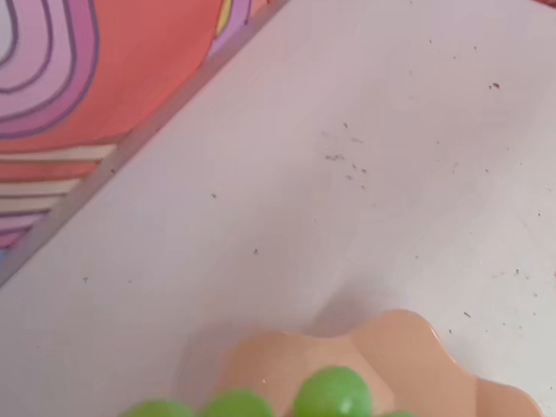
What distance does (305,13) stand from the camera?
0.599 m

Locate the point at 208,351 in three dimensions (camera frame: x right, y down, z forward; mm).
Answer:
(-45, 99, 411)

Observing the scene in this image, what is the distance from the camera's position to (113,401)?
408mm

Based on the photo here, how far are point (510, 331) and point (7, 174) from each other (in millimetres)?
412

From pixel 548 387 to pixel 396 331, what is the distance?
12.9 cm

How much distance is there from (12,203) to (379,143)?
30.0 cm

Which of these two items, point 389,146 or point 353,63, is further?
point 353,63

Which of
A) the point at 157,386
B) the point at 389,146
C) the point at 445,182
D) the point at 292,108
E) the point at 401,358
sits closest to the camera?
the point at 401,358

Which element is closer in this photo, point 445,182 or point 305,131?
point 445,182

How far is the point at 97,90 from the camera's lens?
533mm

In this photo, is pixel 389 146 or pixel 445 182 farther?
pixel 389 146

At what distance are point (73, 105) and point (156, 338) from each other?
0.681 ft

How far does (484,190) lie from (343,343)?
19.8 centimetres

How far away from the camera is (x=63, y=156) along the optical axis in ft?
1.741

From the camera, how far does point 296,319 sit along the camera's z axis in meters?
0.407

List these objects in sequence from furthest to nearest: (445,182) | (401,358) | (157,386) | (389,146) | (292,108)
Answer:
(292,108)
(389,146)
(445,182)
(157,386)
(401,358)

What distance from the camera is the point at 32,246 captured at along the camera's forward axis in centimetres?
50.9

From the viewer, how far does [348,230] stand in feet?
1.442

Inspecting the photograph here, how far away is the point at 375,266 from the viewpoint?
16.37 inches

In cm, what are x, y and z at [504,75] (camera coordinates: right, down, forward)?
(23.2, -13.4, 49.9)

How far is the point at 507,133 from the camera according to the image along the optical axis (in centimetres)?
45.9

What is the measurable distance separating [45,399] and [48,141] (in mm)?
200

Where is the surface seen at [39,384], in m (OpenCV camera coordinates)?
(-0.154, 0.117, 0.428)
